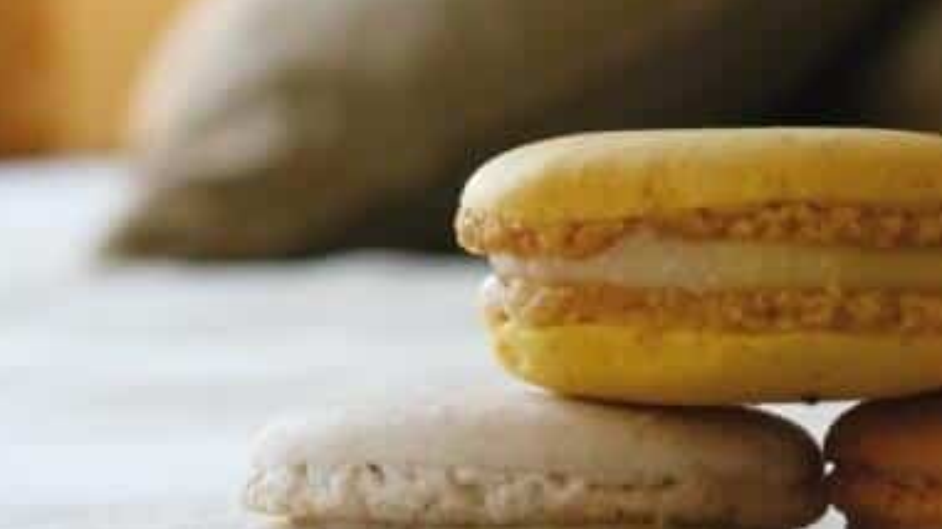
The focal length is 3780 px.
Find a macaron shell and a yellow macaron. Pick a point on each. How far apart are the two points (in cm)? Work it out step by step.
Macaron shell: pixel (532, 461), depth: about 29.2 cm
Yellow macaron: pixel (757, 265), depth: about 29.7 cm
Difference in the image plane: about 2.3 cm
Depth difference = 29.7 - 29.2 = 0.5 cm
Distance = sqrt(difference in the image plane^2 + depth difference^2) = sqrt(2.3^2 + 0.5^2) = 2.4 cm
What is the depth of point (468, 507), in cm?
29.3
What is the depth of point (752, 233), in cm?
29.7
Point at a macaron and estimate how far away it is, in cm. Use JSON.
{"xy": [532, 515], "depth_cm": 29.3}
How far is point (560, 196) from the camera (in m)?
0.299
